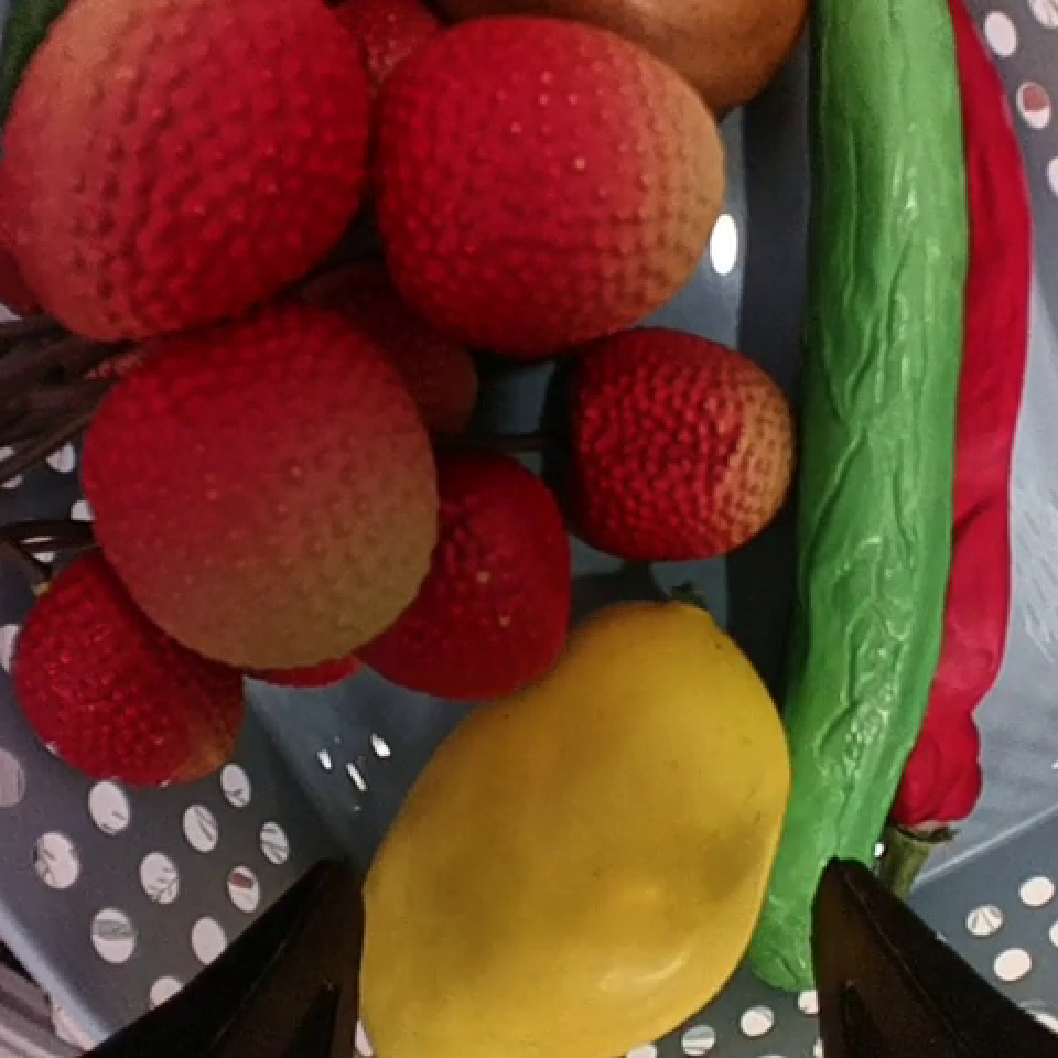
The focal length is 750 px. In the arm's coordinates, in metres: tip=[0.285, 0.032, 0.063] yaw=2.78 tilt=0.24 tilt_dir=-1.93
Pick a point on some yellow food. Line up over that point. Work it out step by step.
Yellow food: pixel (565, 891)
Going straight down, the gripper lands at: (588, 876)
Offset right in the image ~ -0.003 m
Offset up in the image ~ -0.002 m
Image right, in the arm's axes = (cos(yaw), sin(yaw)) = (cos(2.78), sin(2.78)) = (-0.935, 0.354)
Image up, in the arm's axes = (-sin(yaw), cos(yaw)) = (-0.354, -0.935)
Move = offset right * image right + offset up * image up = -0.003 * (-0.935, 0.354) + (-0.002) * (-0.354, -0.935) = (0.004, 0.001) m
Target = tip + move = (0.285, 0.032) + (0.004, 0.001) = (0.289, 0.033) m
Distance to move = sqrt(0.004**2 + 0.001**2) = 0.004 m
Lined up before moving (within 0.02 m)? 0.004 < 0.02, so yes
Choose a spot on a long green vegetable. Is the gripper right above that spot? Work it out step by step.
Long green vegetable: pixel (889, 230)
Going straight down, the gripper lands at: (588, 876)
Offset right in the image ~ 0.043 m
Offset up in the image ~ 0.091 m
Image right, in the arm's axes = (cos(yaw), sin(yaw)) = (cos(2.78), sin(2.78)) = (-0.935, 0.354)
Image up, in the arm's axes = (-sin(yaw), cos(yaw)) = (-0.354, -0.935)
Move = offset right * image right + offset up * image up = 0.043 * (-0.935, 0.354) + 0.091 * (-0.354, -0.935) = (-0.072, -0.070) m
Target = tip + move = (0.285, 0.032) + (-0.072, -0.070) = (0.213, -0.038) m
Distance to move = sqrt((-0.072)**2 + (-0.070)**2) = 0.100 m
Lined up (within 0.02 m)? 0.100 >= 0.02, so no
